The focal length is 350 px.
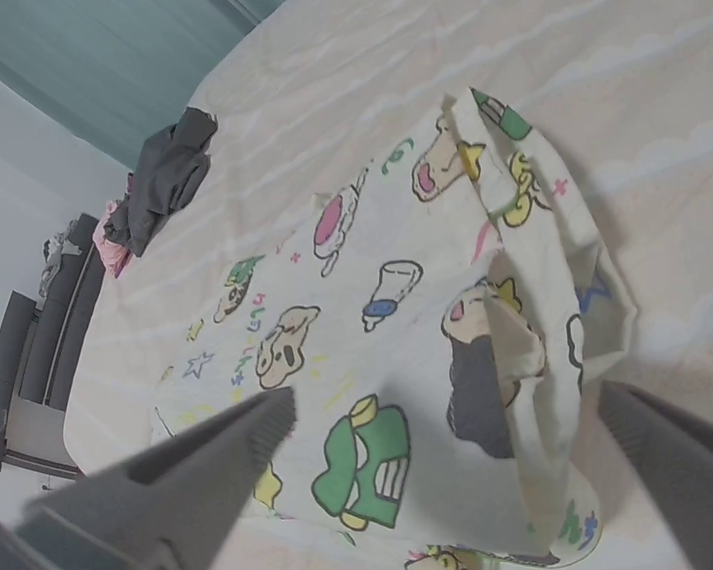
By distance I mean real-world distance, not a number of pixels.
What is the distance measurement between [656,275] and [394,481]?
0.398 feet

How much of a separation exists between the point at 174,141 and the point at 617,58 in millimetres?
722

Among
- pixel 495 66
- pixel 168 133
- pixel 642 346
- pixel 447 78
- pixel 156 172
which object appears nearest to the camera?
pixel 642 346

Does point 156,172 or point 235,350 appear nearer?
point 235,350

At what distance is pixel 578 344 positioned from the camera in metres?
0.096

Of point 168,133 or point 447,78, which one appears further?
point 168,133

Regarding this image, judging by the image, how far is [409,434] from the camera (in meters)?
0.101

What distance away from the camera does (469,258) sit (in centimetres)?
13.5

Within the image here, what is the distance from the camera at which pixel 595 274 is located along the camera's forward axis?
0.120 meters

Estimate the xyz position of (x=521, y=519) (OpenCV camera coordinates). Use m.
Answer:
(0.034, 0.056, 0.069)

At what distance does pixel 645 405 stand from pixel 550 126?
0.155m

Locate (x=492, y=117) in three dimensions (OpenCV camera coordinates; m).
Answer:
(0.058, -0.072, 0.134)

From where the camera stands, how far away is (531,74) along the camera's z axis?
0.587 ft

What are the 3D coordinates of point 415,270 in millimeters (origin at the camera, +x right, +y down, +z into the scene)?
(25, -6, 152)

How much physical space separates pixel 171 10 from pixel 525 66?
1.848 meters

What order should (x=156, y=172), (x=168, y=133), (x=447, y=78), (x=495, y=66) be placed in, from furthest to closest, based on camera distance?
(x=168, y=133)
(x=156, y=172)
(x=447, y=78)
(x=495, y=66)

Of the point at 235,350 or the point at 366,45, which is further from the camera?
the point at 366,45

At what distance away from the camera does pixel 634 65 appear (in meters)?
0.129

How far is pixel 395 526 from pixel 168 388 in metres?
0.202

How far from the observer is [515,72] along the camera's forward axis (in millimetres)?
189

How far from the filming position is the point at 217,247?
40.0 centimetres

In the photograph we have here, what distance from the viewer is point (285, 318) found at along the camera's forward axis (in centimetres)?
20.1

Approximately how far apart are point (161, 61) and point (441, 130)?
206.6 centimetres
